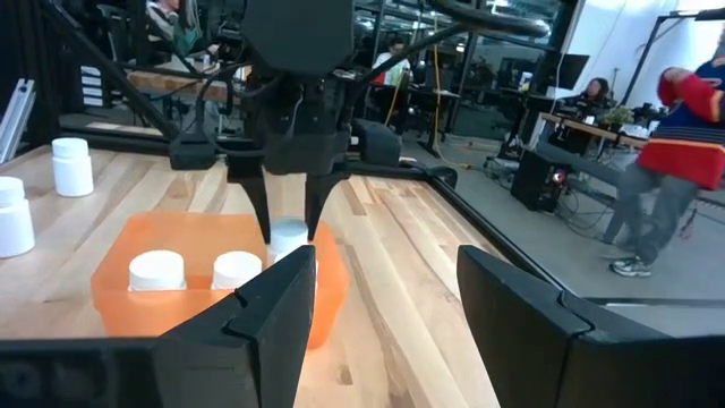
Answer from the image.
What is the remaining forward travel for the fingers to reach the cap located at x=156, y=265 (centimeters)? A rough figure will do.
14 cm.
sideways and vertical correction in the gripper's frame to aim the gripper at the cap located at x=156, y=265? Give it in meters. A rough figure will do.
0.16 m left / 0.08 m down.
